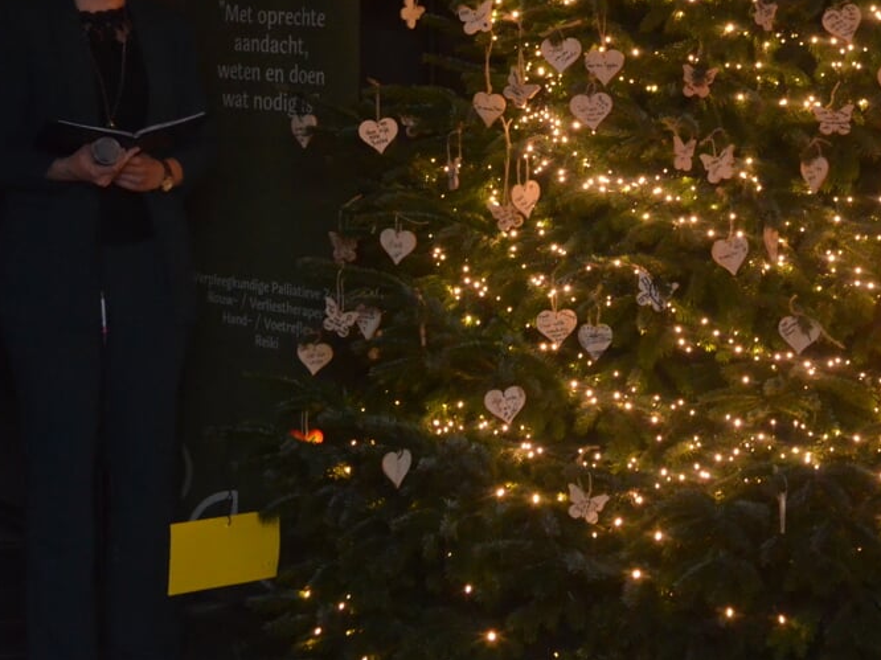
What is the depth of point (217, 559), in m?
4.285
